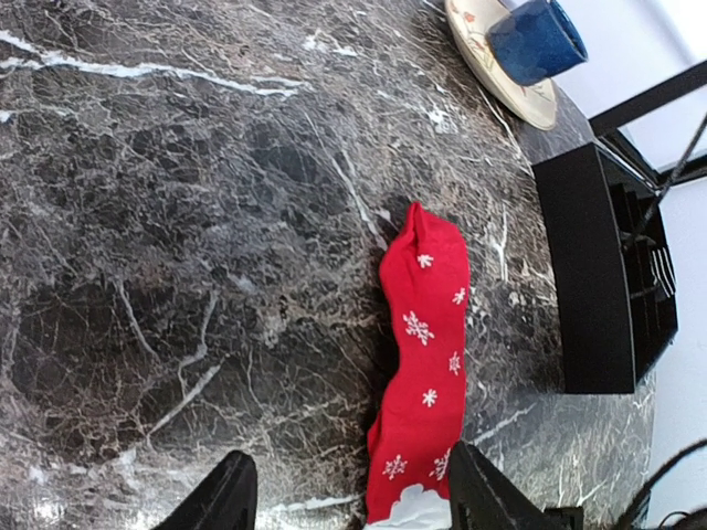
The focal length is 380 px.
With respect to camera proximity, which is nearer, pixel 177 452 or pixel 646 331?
pixel 177 452

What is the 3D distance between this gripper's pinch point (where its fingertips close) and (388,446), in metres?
0.11

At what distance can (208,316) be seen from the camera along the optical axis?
164 mm

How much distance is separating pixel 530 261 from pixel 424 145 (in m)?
0.15

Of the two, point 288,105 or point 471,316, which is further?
point 471,316

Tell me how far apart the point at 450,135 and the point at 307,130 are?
133mm

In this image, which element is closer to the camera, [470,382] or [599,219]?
[470,382]

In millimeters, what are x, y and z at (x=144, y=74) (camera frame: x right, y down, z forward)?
(-105, -100, 162)

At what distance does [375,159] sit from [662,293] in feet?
1.81

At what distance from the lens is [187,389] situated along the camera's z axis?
0.499ft

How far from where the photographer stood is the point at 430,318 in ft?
0.71

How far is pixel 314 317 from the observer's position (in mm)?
193

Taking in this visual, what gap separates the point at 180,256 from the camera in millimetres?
162

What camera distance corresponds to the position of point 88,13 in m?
0.15

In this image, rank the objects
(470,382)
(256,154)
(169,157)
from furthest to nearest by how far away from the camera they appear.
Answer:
(470,382), (256,154), (169,157)

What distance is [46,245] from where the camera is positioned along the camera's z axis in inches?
5.04

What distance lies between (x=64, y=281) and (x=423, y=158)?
23.5 cm

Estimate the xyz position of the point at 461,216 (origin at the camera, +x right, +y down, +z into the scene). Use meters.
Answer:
(0.087, -0.037, 0.273)

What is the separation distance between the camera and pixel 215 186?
0.578ft

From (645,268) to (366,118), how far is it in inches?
19.00

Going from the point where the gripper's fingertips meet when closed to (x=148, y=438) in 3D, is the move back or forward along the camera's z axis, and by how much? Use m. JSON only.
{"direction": "forward", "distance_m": 0.047}

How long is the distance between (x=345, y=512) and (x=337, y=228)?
16.1 centimetres

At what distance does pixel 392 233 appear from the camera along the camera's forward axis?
0.762 feet

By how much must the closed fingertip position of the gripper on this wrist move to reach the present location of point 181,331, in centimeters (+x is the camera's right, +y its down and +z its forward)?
(-7.4, -2.3, 6.5)

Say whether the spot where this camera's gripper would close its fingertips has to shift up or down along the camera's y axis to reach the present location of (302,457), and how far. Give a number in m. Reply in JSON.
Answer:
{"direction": "down", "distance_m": 0.045}

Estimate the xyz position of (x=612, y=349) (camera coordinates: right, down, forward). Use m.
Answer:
(0.249, 0.077, 0.287)

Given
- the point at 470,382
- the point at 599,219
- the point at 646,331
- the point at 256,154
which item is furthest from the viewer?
the point at 646,331
